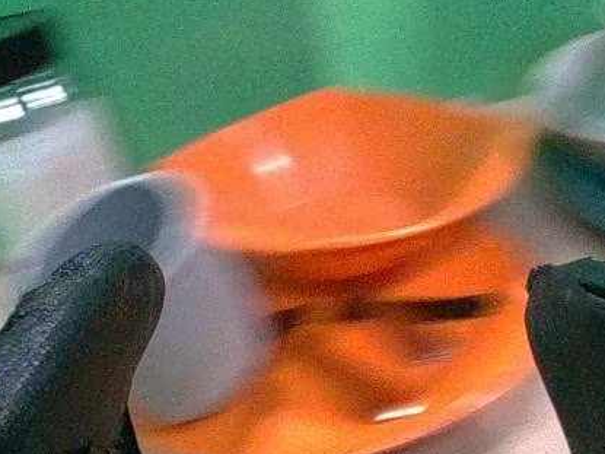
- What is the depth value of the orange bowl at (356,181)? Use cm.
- 38.5 cm.
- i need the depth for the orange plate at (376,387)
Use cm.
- 26.4 cm.
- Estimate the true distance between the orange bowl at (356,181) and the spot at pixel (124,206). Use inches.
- 6.9 in.
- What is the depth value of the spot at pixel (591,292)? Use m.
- 0.087 m.
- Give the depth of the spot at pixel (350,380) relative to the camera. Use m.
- 0.271 m.
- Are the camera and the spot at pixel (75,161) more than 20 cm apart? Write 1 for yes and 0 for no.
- 1
